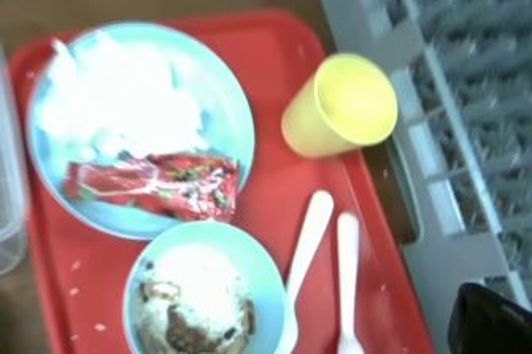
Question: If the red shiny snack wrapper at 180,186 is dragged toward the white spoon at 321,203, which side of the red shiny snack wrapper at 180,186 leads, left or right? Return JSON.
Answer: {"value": "right"}

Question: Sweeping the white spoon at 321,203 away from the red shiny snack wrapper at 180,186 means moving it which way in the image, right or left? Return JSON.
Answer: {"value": "right"}

